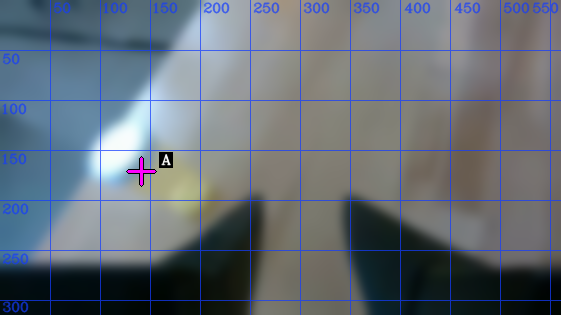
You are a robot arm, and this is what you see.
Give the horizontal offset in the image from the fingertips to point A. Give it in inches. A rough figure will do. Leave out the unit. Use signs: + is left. 3
